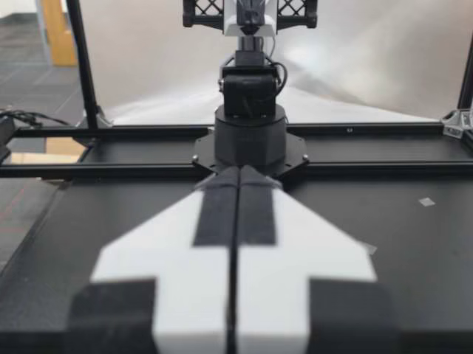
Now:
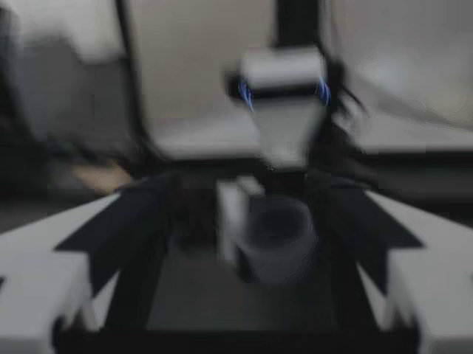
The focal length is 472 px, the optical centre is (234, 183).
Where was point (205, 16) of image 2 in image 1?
out of view
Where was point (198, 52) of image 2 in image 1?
[143, 26]
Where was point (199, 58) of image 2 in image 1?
[144, 32]
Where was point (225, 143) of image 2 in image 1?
[167, 112]
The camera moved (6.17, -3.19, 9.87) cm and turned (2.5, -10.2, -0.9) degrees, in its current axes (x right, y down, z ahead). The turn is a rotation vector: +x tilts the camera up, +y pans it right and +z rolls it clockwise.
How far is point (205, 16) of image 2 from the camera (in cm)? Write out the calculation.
Match in image 1: out of view, so can't triangulate
Estimated depth ≈ 84.6 cm
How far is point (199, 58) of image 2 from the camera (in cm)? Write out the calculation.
Match in image 1: (144, 32)
Lens distortion: small
With the camera's turn undone = (144, 32) rotated by (-2.5, 10.2, 0.9) degrees = (232, 56)
Parallax in x = 232 - 199 = 33 px
Pixels from centre = 232 - 234 = -2 px
Depth = (focal length · move right - pixels from centre · move ahead) / parallax = (472 · 6.17 - (-2) · 9.87) / 33 = (2912.24 - (-19.74)) / 33 = 2931.98 / 33 = 88.8 cm
